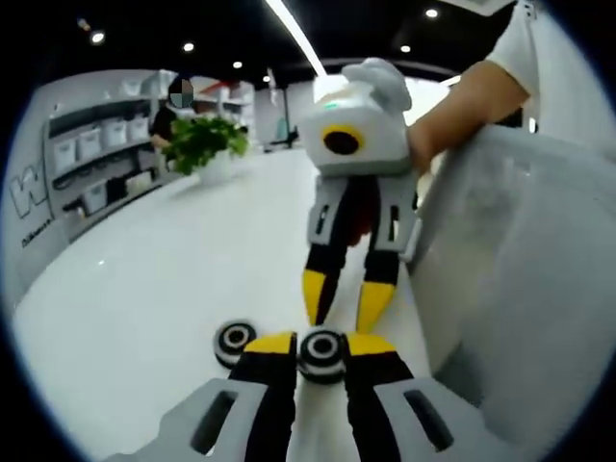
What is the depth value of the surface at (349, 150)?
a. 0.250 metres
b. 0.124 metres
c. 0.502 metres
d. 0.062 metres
b
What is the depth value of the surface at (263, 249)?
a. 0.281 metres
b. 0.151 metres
a
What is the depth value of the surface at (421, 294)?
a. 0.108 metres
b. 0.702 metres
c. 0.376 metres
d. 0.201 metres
d
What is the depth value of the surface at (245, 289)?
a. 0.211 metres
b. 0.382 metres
a
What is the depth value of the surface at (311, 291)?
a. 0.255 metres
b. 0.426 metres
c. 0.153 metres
c
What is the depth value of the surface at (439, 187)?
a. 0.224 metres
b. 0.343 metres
a
